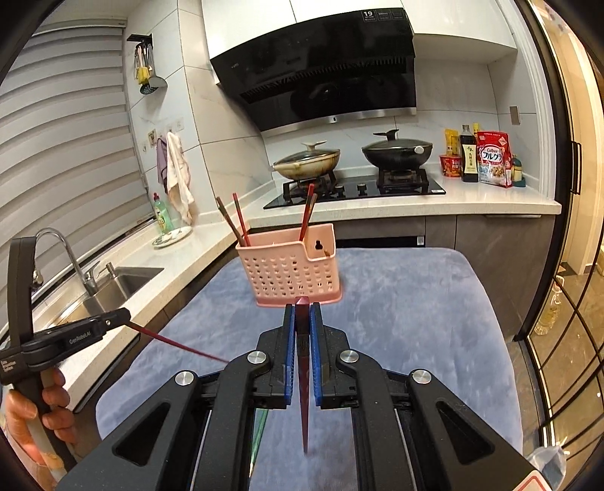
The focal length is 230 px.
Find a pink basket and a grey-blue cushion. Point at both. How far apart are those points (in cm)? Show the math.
Pink basket: at (284, 268), depth ≈ 43.4 cm
Grey-blue cushion: at (414, 309), depth ≈ 39.0 cm
Difference across the image ≈ 25.2 cm
Depth difference = 43.4 - 39.0 = 4.4 cm
Distance = √(difference across the image² + depth difference²) = √(25.2² + 4.4²) = 25.6 cm
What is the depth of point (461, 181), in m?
0.867
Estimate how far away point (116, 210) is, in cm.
85.8
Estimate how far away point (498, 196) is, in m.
0.632
